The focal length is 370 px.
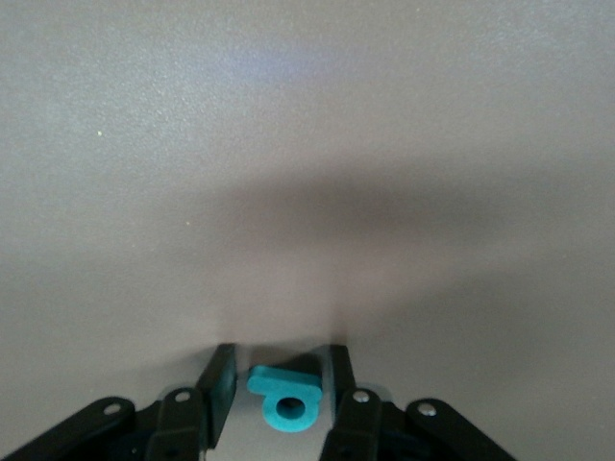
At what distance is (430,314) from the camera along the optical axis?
0.155m

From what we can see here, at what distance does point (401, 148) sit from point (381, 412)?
9.2cm

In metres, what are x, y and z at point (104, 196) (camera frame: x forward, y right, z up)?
(0.141, -0.079, 0.014)

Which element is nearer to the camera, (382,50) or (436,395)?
(382,50)

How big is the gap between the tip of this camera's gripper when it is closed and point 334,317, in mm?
34

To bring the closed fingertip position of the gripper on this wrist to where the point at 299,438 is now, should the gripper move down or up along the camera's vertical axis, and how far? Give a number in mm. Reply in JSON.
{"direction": "down", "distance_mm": 33}

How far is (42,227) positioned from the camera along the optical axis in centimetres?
14.3

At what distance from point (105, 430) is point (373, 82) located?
0.139m

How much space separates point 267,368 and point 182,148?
0.312ft

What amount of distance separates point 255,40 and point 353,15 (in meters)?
0.036

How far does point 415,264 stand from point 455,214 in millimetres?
25

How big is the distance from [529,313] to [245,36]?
158 mm

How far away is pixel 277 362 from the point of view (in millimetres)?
157

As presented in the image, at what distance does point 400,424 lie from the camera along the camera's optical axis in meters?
0.110

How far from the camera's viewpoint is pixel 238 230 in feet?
0.478

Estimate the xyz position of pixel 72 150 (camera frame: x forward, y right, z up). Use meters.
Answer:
(0.137, -0.089, 0.031)

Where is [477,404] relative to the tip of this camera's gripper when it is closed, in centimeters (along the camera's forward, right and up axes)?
(0.1, 8.6, -1.8)

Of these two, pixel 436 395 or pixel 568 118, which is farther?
pixel 436 395

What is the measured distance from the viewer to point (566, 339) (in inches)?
6.27

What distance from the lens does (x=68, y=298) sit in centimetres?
14.9

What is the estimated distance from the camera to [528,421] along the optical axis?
0.549ft

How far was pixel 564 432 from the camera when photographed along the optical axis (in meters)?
0.169

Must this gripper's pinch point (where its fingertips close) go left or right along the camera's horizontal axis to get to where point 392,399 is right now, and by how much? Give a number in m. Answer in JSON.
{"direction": "right", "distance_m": 0.047}

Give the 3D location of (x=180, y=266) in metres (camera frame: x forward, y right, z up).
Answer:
(0.148, -0.052, -0.014)

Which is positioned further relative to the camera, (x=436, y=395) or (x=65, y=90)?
(x=436, y=395)
